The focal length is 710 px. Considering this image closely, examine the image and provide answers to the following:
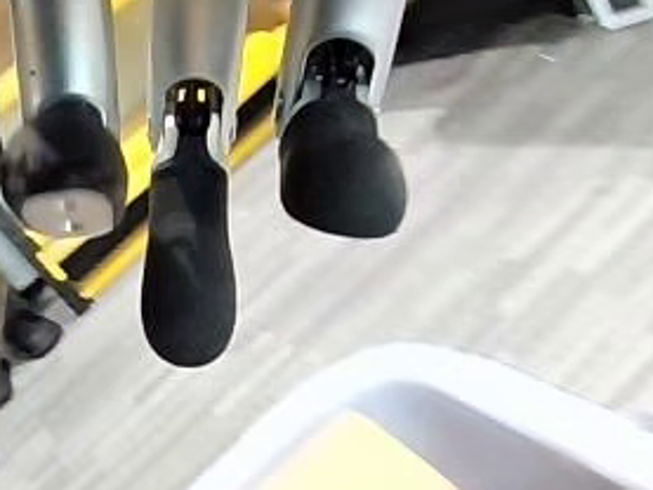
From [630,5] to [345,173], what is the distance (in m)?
1.38

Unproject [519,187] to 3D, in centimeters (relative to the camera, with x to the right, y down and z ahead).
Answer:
(27.7, -8.9, 118.3)

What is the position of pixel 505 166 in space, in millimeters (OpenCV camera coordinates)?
(273, -129, 1250)

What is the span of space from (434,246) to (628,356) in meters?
0.38

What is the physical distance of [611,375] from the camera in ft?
2.75

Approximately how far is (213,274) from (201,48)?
0.04 meters

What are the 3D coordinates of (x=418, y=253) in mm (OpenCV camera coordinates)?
(135, 10, 1184)

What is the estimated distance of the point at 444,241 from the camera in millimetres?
1166

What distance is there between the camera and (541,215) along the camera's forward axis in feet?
3.60

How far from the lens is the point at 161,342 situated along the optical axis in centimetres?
11.6

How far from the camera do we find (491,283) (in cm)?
103.5

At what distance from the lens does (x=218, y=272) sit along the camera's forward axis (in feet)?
0.39

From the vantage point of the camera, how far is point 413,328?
1.04m

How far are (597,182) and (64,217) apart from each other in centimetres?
104.7

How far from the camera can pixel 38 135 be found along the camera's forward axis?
0.359 feet

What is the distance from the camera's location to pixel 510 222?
3.674 feet
